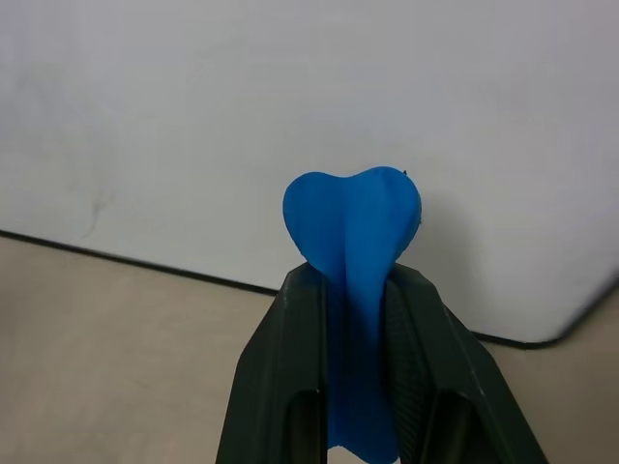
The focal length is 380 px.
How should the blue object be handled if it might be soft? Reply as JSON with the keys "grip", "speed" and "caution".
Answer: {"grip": "gentle but secure", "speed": "slow", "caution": "avoid squeezing it out of shape or letting it slip"}
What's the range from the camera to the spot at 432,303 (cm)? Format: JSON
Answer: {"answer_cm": 7}
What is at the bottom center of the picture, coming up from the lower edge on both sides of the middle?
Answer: Dark gripper fingers
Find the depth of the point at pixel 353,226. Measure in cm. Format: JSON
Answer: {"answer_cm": 9}
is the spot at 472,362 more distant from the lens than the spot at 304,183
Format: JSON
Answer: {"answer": false}
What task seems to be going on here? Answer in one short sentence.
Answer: The gripper is holding a blue object in front of a white surface, perhaps to wipe it or to move the object.
